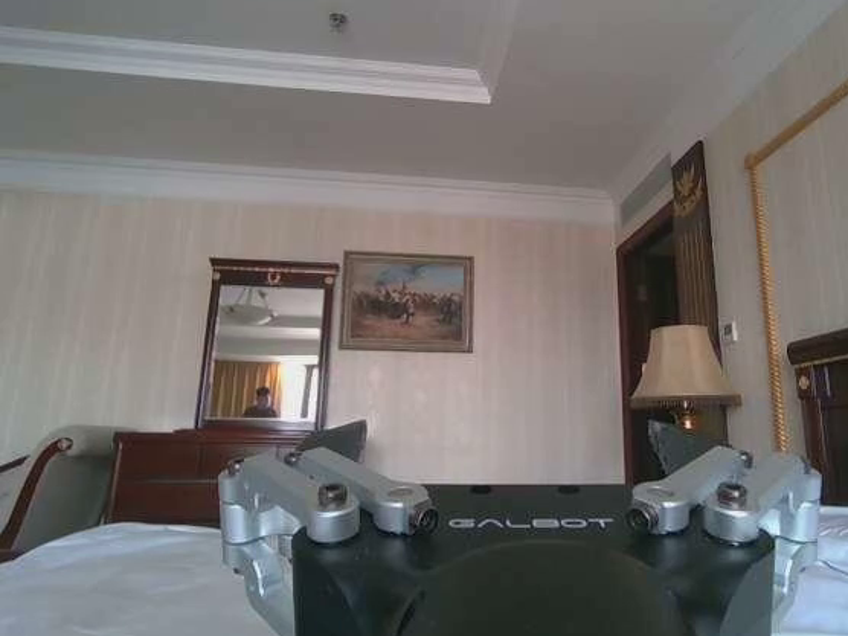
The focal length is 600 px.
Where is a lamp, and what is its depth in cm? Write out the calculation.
Pixel: (682, 375)
Edge pixels: (631, 399), (716, 357)
Size in the image = √((716 − 631)² + (399 − 357)²) = 95 px
Physical size ≈ 36.9 cm
Depth = focal length × physical size ÷ size in the image = 600 × 36.9 ÷ 95 = 233.1 cm
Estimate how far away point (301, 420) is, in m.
3.332
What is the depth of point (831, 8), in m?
1.972
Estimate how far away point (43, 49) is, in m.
2.629
